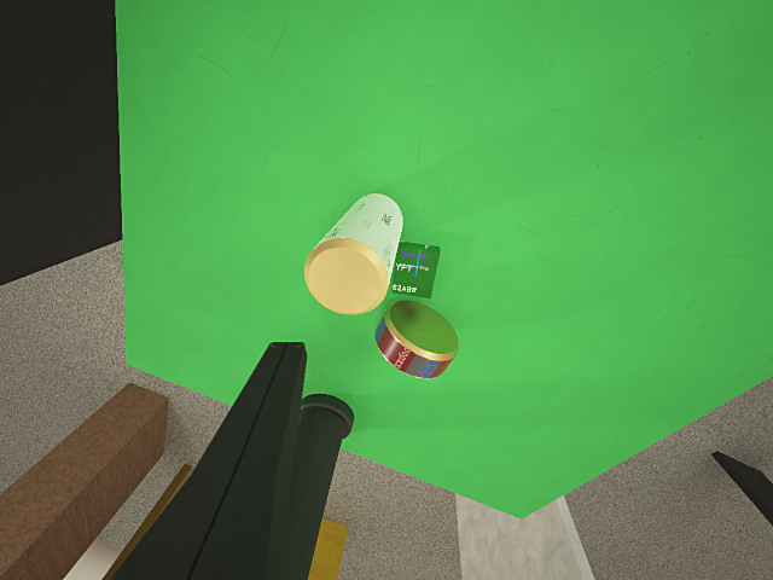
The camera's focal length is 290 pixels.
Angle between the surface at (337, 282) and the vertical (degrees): 90
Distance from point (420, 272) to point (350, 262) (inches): 5.5
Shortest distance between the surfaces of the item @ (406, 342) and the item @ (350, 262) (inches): 2.2
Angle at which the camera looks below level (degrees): 60
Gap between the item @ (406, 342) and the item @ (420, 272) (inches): 0.3
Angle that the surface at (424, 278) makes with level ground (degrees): 0
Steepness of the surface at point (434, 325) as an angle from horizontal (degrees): 90
